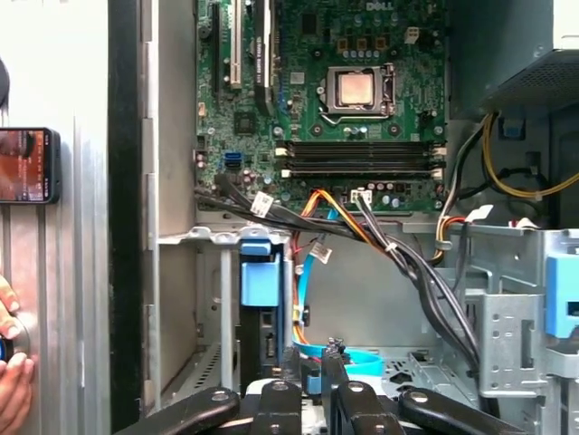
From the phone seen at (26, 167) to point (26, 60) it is 11.6 cm.
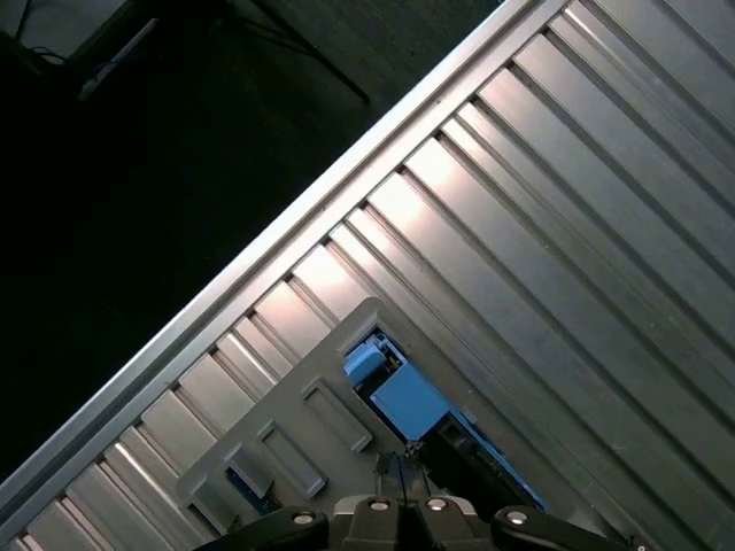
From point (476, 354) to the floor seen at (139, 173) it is 108.8 cm.
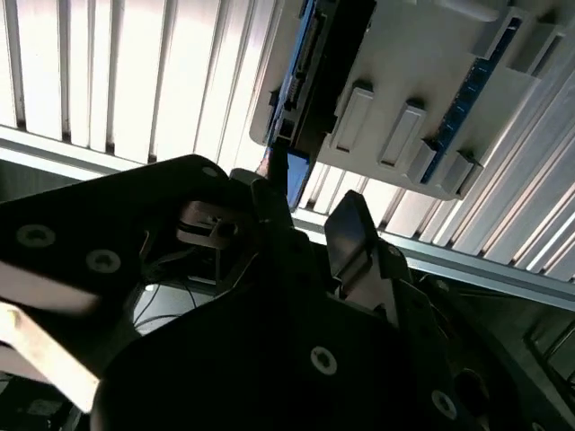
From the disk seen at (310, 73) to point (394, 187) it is 21.9 cm.
